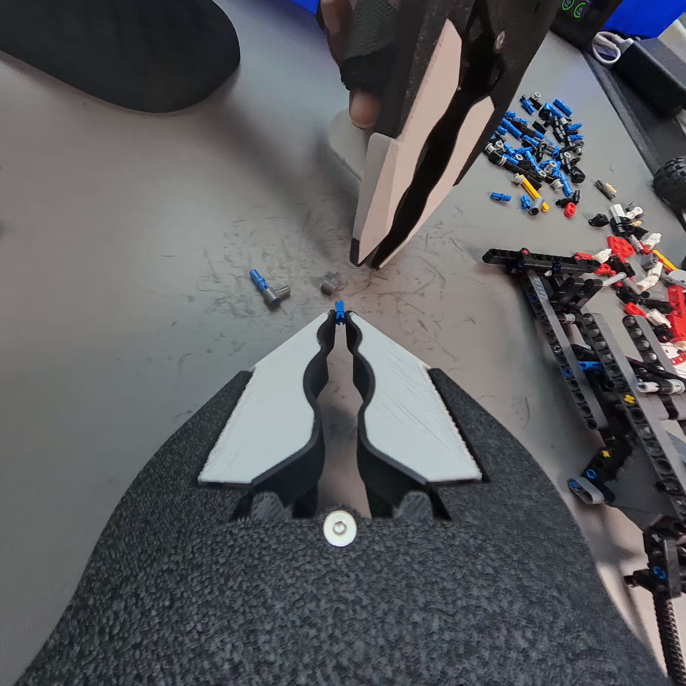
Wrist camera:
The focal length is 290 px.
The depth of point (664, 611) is 14.5 cm.
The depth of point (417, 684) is 3.7 cm.
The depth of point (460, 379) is 17.9 cm.
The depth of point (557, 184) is 26.2 cm.
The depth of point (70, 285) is 14.6 cm.
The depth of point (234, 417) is 7.8 cm.
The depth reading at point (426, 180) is 16.2 cm.
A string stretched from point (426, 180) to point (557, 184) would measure 18.6 cm.
